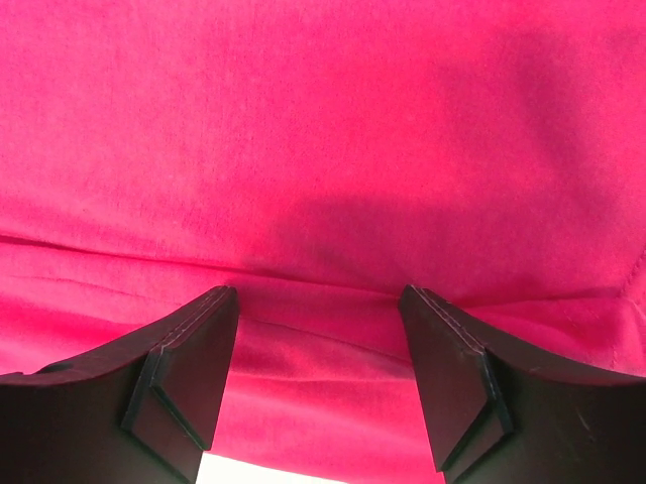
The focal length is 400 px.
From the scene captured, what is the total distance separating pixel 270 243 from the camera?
144mm

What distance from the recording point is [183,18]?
12.4cm

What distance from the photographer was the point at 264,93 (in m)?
0.133

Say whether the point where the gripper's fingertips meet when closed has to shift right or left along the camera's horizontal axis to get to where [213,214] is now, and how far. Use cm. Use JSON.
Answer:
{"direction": "left", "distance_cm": 3.5}

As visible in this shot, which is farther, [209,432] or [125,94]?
[125,94]

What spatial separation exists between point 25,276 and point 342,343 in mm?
129

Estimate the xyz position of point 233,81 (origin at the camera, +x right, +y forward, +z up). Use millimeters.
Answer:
(-29, 132, 53)

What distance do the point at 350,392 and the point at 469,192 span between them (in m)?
0.093

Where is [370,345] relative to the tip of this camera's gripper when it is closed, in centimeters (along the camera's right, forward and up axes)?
(2.2, 0.2, -2.1)

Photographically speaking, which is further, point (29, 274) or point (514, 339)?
point (29, 274)

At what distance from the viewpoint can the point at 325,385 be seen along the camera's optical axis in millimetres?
164

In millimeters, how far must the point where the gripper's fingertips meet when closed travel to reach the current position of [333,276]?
9

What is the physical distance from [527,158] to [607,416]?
10.5cm

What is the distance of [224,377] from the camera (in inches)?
5.12

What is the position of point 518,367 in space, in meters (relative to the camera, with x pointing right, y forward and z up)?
(0.035, 0.069, -0.022)

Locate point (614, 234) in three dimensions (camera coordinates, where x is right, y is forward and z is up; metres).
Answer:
(0.098, 0.131, 0.002)

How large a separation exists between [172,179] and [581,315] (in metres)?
0.152

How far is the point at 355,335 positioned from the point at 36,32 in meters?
0.151

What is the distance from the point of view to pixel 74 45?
13.1 cm

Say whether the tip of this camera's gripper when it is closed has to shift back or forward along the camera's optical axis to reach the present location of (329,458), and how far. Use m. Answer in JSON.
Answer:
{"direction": "forward", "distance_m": 0.030}

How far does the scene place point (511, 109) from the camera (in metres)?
0.128

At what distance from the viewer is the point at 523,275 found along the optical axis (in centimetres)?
14.1

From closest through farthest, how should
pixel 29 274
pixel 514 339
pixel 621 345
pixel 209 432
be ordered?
pixel 514 339 < pixel 209 432 < pixel 621 345 < pixel 29 274

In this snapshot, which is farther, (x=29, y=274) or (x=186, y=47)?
(x=29, y=274)

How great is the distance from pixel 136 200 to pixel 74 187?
0.93 inches

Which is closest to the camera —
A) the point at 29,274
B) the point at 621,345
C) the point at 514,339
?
the point at 514,339

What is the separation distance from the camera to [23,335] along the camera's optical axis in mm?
163
